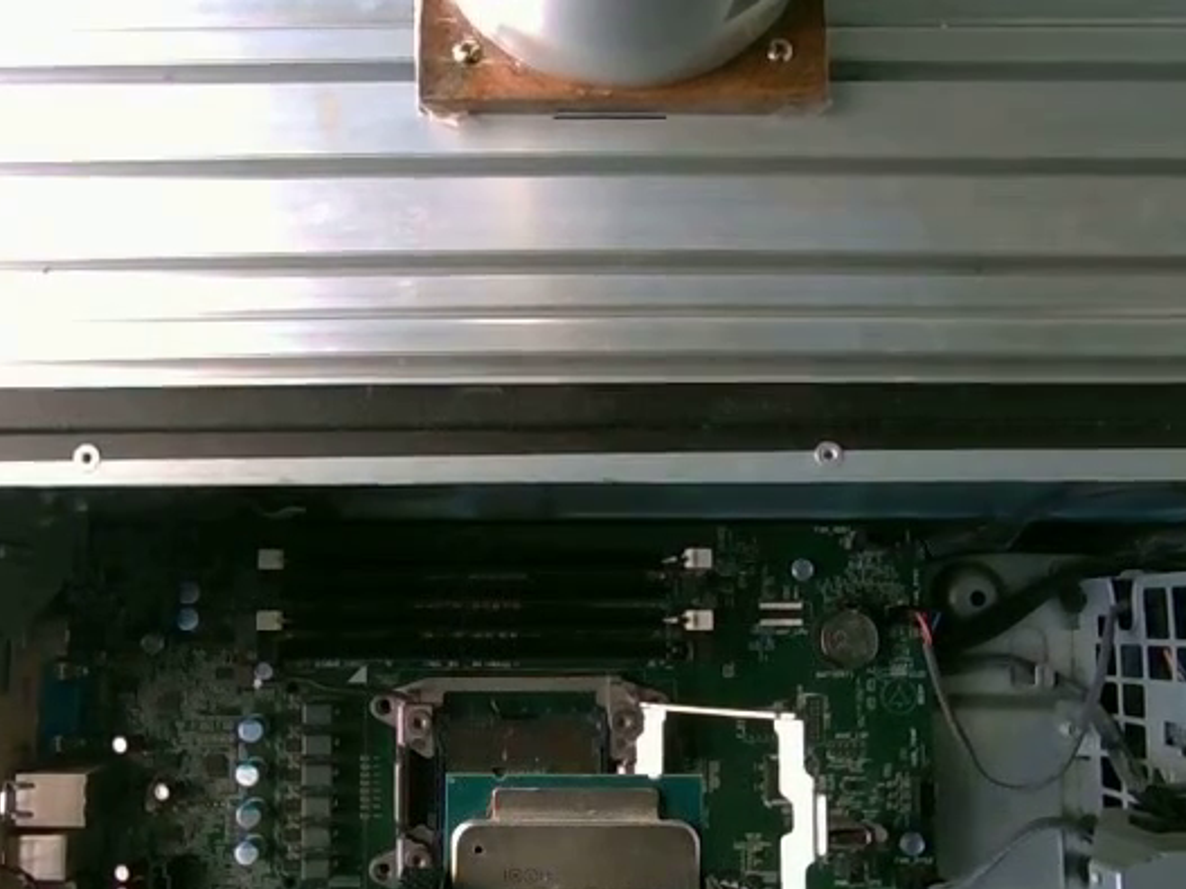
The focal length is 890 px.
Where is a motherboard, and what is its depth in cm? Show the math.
Location: (275, 696)
Endpoints: (44, 762), (931, 755)
Apparent span = sqrt((931 - 44)**2 + (762 - 755)**2) = 887 px
Actual span ~ 29.9 cm
Distance = focal length * actual span / apparent span = 890 * 29.9 / 887 = 30.0 cm
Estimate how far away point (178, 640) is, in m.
0.310
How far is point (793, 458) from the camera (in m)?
0.164
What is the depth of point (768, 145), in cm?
34.4
